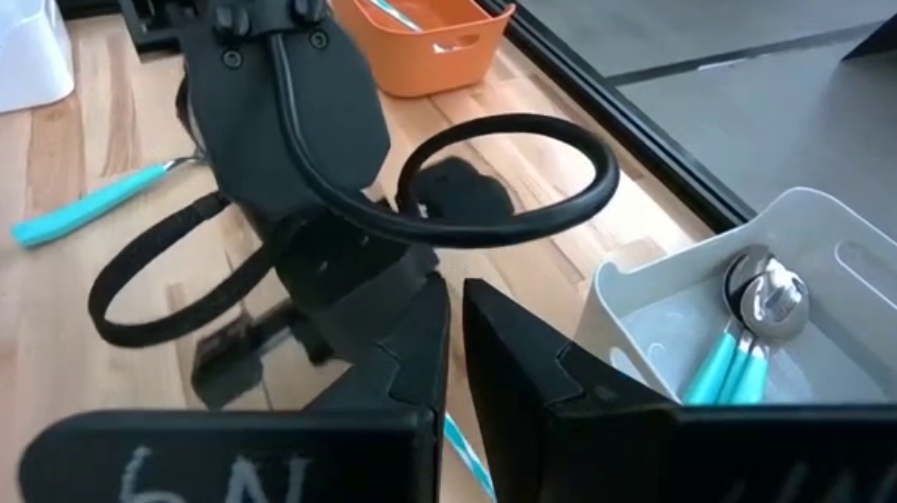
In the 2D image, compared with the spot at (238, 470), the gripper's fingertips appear higher.
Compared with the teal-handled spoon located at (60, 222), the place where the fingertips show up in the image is lower.
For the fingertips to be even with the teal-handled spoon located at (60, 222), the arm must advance 24 cm.
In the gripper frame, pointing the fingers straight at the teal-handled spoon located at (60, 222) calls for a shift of 27 cm to the left and 7 cm down.
